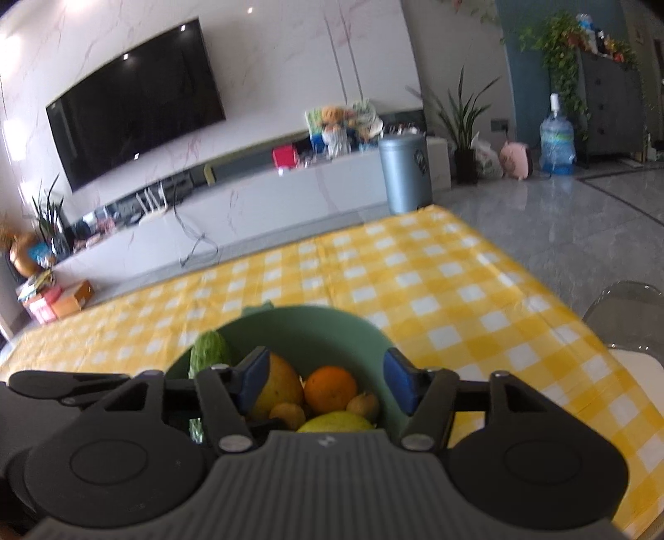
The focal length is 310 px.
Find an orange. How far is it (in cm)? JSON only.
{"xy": [330, 387], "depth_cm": 24.0}
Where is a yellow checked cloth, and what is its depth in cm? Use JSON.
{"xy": [452, 302], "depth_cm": 34.2}
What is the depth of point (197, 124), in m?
1.52
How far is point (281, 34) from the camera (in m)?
1.39
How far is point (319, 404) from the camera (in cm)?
23.7
